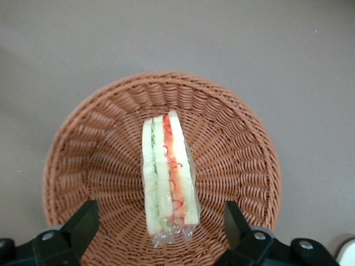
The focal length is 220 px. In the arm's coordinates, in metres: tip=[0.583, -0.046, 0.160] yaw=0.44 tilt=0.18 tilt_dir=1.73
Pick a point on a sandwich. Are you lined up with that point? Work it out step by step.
Sandwich: pixel (167, 176)
Spot straight below the gripper: (164, 189)
Gap right in the image ≈ 0.004 m
Gap up in the image ≈ 0.011 m
Image right, in the arm's axes = (cos(yaw), sin(yaw)) = (cos(0.44), sin(0.44)) = (0.905, 0.426)
Image up, in the arm's axes = (-sin(yaw), cos(yaw)) = (-0.426, 0.905)
Move = gap right × image right + gap up × image up = 0.004 × (0.905, 0.426) + 0.011 × (-0.426, 0.905) = (-0.001, 0.012) m
New position = tip + move = (0.583, -0.046) + (-0.001, 0.012) = (0.582, -0.034) m
Length of the move = √((-0.001)² + 0.012²) = 0.012 m
Lined up (within 0.02 m)? 0.012 < 0.02, so yes
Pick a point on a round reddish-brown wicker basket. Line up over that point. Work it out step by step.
Round reddish-brown wicker basket: pixel (233, 139)
Spot straight below the gripper: (164, 189)
Gap right in the image ≈ 0.097 m
Gap up in the image ≈ 0.046 m
Image right, in the arm's axes = (cos(yaw), sin(yaw)) = (cos(0.44), sin(0.44)) = (0.905, 0.426)
Image up, in the arm's axes = (-sin(yaw), cos(yaw)) = (-0.426, 0.905)
Move = gap right × image right + gap up × image up = 0.097 × (0.905, 0.426) + 0.046 × (-0.426, 0.905) = (0.068, 0.083) m
New position = tip + move = (0.583, -0.046) + (0.068, 0.083) = (0.651, 0.037) m
Length of the move = √(0.068² + 0.083²) = 0.107 m
Lined up before moving (within 0.02 m)? 0.107 ≥ 0.02, so no
